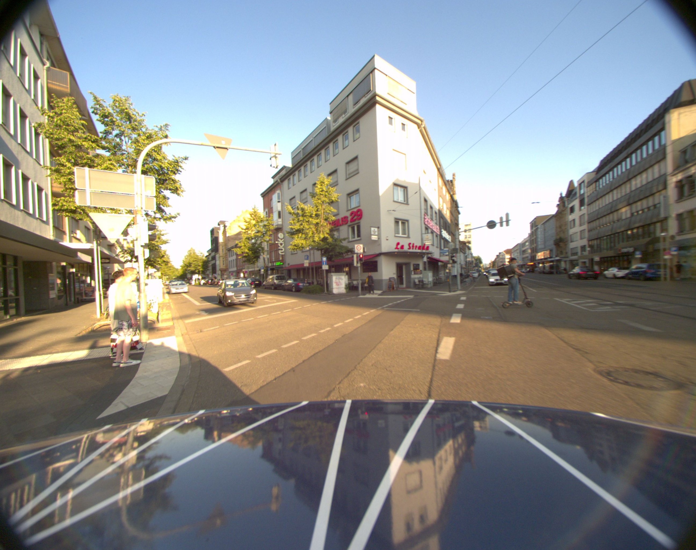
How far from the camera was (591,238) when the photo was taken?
45516 mm

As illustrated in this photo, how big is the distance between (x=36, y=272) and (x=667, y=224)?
54314 millimetres

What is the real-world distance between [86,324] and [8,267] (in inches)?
202

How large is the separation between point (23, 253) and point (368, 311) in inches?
513

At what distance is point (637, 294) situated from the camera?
12.7 metres

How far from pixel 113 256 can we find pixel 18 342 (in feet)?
58.8

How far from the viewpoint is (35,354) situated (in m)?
5.65

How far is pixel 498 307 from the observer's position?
30.3ft

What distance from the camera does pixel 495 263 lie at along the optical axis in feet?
30.0

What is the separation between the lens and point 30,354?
560 centimetres

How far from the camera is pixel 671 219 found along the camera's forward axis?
86.6 ft

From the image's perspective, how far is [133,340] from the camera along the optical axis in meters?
4.72

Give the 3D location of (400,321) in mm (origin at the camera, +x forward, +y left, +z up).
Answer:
(7669, -1614, -1361)

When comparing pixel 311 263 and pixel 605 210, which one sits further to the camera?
pixel 605 210

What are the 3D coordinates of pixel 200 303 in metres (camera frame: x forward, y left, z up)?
(16.42, 9.98, -1.76)

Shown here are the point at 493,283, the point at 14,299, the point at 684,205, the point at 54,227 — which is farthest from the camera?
the point at 684,205

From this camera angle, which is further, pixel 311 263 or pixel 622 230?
pixel 622 230

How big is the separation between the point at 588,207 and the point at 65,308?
7305 centimetres

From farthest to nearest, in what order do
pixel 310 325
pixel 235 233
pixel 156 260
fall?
1. pixel 235 233
2. pixel 156 260
3. pixel 310 325

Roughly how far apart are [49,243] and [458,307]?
631 inches

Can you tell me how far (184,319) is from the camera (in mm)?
10367

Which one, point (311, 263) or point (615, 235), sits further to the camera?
point (615, 235)

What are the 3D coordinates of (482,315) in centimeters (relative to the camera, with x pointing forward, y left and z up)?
(805, -439, -125)
